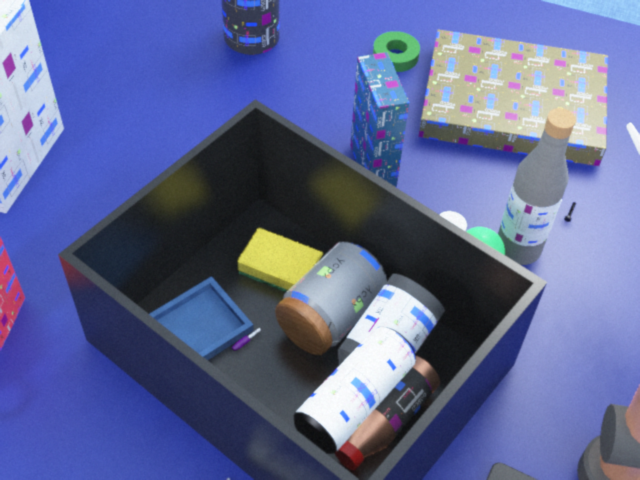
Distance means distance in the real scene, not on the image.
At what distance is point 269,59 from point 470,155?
33.9cm

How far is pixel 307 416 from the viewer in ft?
2.809

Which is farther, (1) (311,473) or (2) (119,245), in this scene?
(2) (119,245)

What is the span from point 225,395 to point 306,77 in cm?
62.5

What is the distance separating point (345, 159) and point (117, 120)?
414 mm

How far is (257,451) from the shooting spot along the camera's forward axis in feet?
2.994

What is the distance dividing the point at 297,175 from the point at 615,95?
1.765 feet

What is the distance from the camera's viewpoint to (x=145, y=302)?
1.108 meters

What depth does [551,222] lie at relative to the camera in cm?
110.7

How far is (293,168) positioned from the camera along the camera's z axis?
43.60 inches

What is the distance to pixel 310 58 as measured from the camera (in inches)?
54.44

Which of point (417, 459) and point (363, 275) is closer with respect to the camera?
point (417, 459)

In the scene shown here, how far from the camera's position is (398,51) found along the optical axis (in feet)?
4.587

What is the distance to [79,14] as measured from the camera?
142.8cm

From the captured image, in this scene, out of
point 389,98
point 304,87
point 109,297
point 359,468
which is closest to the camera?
point 109,297

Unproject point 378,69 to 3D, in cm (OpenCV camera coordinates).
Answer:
(7.2, -21.0, 113.5)

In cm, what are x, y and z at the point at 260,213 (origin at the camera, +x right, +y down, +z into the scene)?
(-7.7, -3.4, 119.6)
